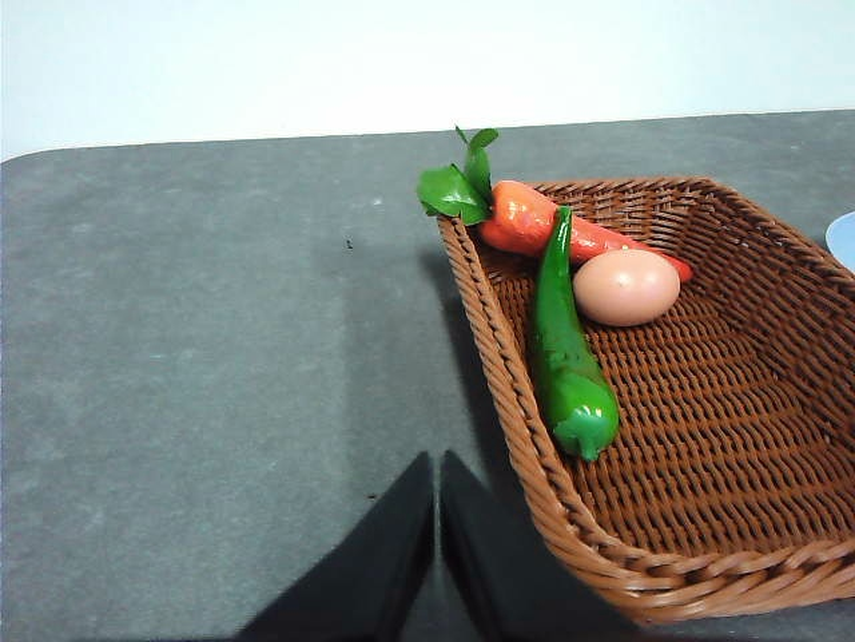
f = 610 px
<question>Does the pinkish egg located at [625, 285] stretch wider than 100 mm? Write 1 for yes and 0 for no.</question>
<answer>0</answer>
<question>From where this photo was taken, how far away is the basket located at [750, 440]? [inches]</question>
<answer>11.1 in</answer>
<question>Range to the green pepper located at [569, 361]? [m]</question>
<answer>0.278 m</answer>
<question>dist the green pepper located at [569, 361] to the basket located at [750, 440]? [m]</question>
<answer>0.092 m</answer>
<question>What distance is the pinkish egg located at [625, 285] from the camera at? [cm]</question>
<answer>33.6 cm</answer>
